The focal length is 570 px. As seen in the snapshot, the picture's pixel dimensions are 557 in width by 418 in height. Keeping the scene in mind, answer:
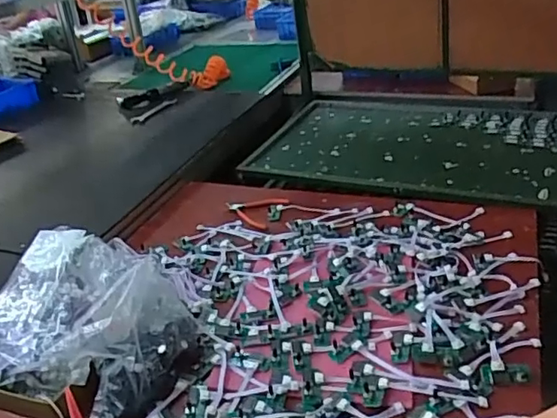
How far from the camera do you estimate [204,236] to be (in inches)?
44.51

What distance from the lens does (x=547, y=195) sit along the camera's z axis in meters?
1.204

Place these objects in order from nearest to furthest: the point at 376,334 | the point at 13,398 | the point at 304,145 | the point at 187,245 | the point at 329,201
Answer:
the point at 13,398 → the point at 376,334 → the point at 187,245 → the point at 329,201 → the point at 304,145

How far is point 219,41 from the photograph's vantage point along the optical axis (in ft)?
8.592

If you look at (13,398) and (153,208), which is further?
(153,208)

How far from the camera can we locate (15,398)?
2.398 feet

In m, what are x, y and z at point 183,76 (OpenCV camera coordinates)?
(-0.309, -0.433, 1.843)

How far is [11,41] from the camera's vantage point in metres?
1.969

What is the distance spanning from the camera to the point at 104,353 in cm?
74.8

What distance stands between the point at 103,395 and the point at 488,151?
1.061 m

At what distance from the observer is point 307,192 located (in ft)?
4.174

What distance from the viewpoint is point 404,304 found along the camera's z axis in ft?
2.943

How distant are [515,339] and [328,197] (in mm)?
519

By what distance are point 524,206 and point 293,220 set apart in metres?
0.466

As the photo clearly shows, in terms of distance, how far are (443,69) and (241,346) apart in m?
1.218

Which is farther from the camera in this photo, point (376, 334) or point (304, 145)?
point (304, 145)

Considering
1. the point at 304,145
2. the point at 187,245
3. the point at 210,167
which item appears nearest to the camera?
the point at 187,245

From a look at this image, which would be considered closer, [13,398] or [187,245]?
[13,398]

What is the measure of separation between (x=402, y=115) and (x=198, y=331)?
1034mm

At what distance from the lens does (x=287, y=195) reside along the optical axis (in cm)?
125.9

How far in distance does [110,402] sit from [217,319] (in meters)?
0.222

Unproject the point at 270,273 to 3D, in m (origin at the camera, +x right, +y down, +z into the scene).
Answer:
(-0.013, 0.111, 0.984)

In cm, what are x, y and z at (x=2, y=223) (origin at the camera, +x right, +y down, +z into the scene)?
(-58.7, 3.1, 118.4)
